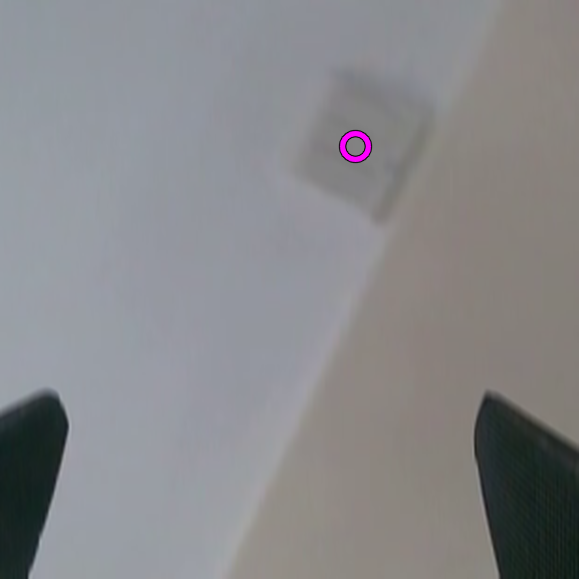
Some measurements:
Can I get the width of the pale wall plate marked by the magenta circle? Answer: Around 80 mm.
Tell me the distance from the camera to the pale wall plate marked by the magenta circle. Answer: Around 526 mm.
